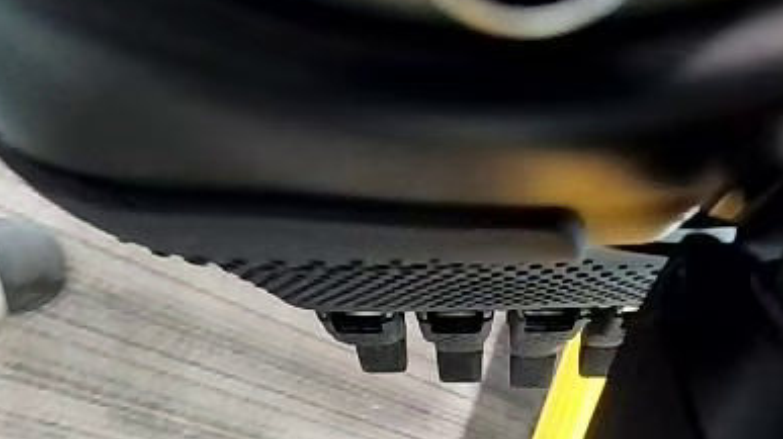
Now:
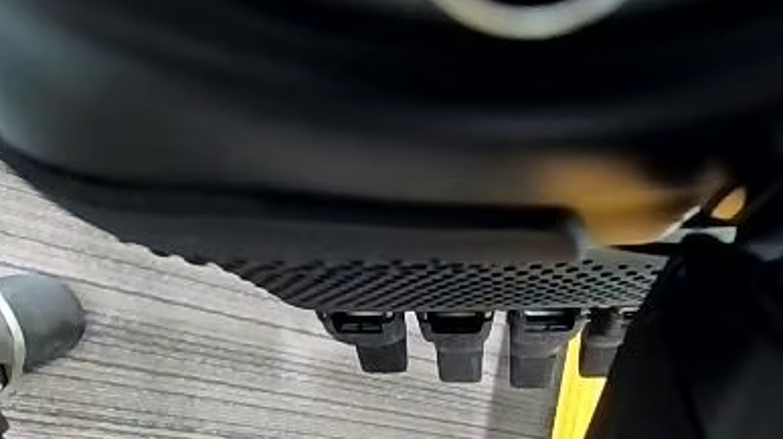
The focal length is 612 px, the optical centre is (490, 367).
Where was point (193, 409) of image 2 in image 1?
[161, 385]
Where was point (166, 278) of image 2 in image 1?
hidden
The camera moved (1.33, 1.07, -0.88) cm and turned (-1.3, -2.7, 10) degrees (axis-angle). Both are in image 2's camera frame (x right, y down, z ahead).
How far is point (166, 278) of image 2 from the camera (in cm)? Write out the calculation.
In image 1: hidden, so can't triangulate
Estimated depth ≈ 49.2 cm
